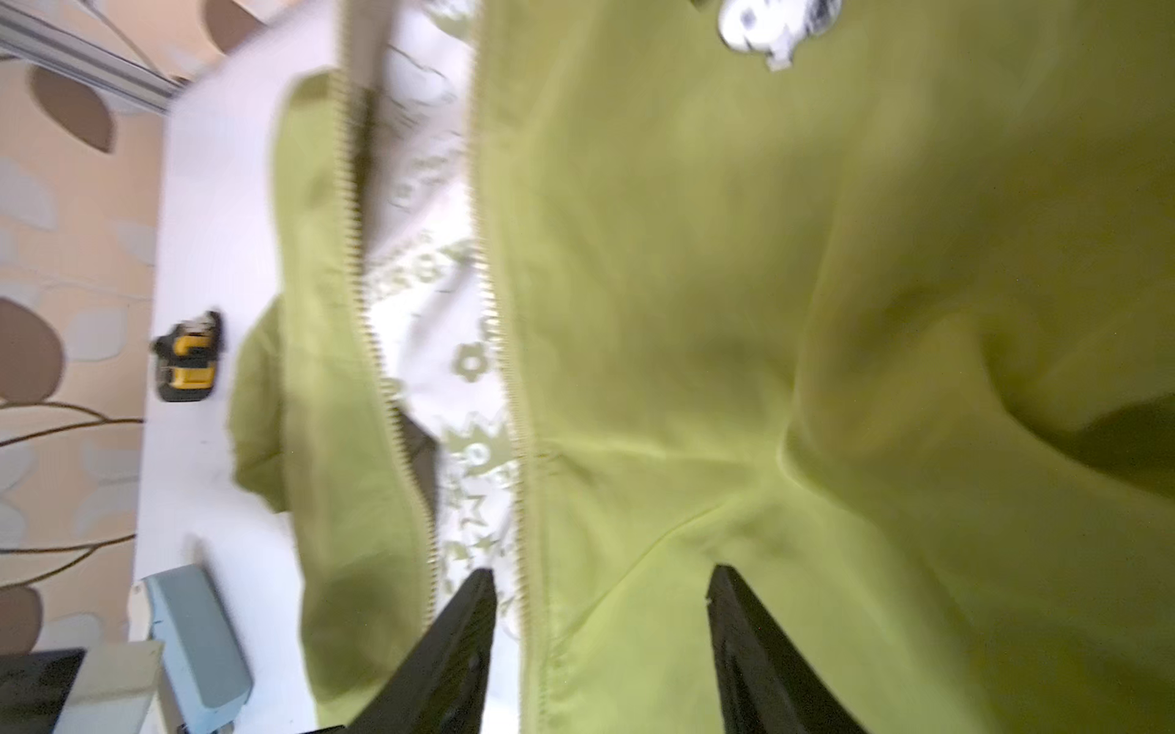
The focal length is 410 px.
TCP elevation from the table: 9.7 centimeters
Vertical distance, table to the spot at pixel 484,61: 7.4 centimeters
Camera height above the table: 18.2 centimeters
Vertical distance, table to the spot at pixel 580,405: 3.6 centimeters
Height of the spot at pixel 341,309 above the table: 7.5 centimeters
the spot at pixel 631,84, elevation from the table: 5.8 centimeters
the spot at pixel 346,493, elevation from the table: 5.0 centimeters
